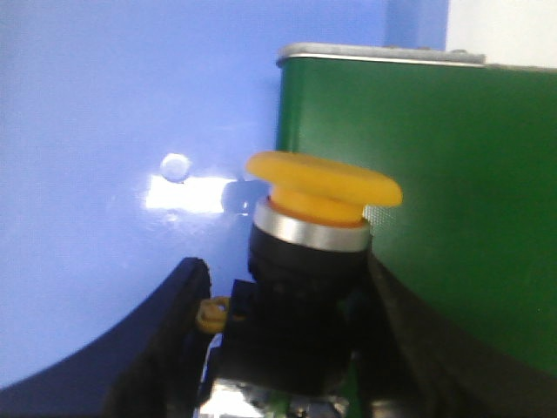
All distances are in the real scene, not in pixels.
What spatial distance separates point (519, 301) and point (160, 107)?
0.194 metres

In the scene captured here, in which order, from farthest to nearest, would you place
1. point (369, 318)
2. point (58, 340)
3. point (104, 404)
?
point (58, 340), point (369, 318), point (104, 404)

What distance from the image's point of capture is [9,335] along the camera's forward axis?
0.227 meters

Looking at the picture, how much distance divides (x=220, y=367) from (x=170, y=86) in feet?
0.574

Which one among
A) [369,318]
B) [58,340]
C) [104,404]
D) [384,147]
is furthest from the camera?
[58,340]

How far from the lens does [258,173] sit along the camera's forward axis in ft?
0.356

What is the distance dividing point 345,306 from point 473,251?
0.264 ft

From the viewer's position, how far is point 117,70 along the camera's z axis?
23.6 centimetres

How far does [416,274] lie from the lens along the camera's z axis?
0.169 metres

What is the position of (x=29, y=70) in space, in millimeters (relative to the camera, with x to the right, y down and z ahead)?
(-137, -65, 235)

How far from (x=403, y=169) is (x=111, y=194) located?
15.3 centimetres

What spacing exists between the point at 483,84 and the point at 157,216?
16.9cm

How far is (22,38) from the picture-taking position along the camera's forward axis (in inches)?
9.30

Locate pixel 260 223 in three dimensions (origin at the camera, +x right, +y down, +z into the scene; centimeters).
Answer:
(-0.5, 0.8, 10.7)

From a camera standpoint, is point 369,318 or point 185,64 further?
point 185,64

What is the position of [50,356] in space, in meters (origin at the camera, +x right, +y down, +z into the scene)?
(-0.121, 0.088, 0.227)

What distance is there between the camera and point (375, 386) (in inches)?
3.74

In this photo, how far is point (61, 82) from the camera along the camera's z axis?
0.235 metres

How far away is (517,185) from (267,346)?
0.416 feet

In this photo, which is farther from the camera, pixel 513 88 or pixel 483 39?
pixel 483 39

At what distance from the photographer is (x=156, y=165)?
0.233m

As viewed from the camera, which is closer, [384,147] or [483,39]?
[384,147]

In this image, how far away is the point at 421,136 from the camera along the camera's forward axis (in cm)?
17.1
